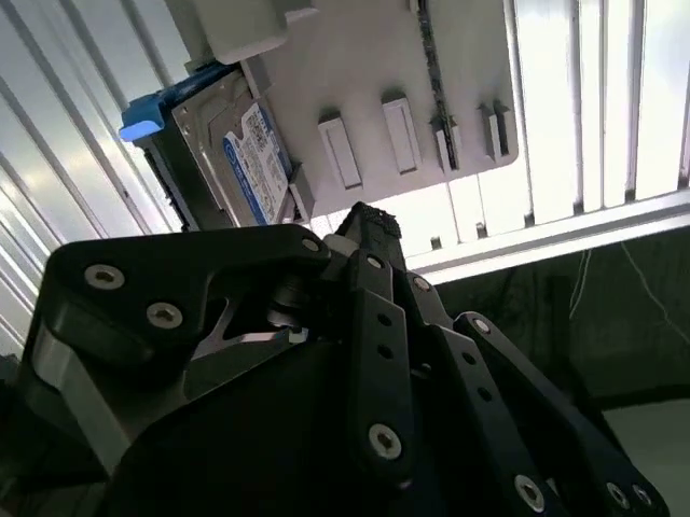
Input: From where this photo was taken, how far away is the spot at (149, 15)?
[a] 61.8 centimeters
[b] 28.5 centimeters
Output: b
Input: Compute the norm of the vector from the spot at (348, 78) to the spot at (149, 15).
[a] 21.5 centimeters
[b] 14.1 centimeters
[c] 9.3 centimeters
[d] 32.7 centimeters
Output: b
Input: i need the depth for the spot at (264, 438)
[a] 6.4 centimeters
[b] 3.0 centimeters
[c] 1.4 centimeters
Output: a
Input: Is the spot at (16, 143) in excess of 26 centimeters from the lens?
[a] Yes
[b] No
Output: a
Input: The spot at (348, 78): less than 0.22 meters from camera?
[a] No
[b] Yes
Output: a
